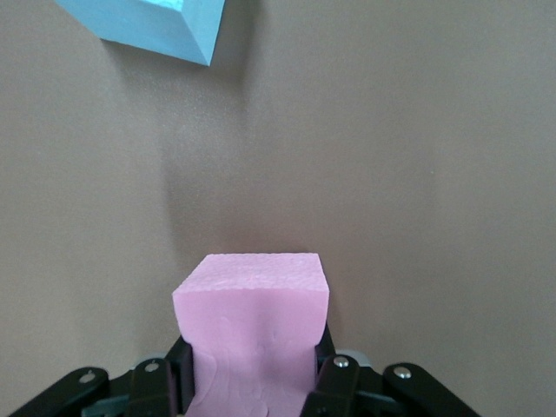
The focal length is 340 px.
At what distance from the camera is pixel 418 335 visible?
7.57 inches

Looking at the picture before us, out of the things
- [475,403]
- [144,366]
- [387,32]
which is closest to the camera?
[144,366]

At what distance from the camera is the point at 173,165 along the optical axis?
17.8 cm

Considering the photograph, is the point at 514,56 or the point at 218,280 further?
the point at 514,56

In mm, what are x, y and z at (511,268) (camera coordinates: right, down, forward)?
(132, 33, 190)

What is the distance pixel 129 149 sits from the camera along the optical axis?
6.93 inches

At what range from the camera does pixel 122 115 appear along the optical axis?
174 millimetres

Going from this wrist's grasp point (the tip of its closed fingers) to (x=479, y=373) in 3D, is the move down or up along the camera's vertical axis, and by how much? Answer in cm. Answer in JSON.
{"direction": "down", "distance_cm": 3.7}

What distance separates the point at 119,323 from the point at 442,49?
0.752 ft

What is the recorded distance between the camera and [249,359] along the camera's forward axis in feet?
0.406

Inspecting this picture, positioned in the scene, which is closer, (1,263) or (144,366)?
(144,366)

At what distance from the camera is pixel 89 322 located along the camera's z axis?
186mm

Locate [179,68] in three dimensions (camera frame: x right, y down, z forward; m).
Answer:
(-0.052, -0.073, 0.172)

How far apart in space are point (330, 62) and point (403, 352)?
0.167 metres

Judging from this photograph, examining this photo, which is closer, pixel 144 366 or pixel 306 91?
pixel 144 366

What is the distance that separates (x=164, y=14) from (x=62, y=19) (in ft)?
0.292

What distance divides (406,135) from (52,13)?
19.2cm

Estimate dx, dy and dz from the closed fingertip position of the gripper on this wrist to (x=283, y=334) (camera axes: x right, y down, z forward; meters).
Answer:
(0.012, -0.014, -0.041)

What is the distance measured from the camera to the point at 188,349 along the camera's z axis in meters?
0.128

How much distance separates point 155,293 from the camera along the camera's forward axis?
0.185 metres

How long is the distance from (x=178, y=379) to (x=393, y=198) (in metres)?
0.135

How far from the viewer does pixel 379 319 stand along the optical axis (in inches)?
7.50

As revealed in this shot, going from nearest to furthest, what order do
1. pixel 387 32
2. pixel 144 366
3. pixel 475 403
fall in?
pixel 144 366
pixel 387 32
pixel 475 403

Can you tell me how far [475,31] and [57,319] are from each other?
274 millimetres

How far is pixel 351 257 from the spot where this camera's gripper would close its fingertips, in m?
0.064

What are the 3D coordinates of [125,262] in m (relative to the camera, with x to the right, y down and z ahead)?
(-0.084, 0.029, 0.183)

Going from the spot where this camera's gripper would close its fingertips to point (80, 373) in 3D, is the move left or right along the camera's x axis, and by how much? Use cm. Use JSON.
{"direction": "left", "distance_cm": 5.4}
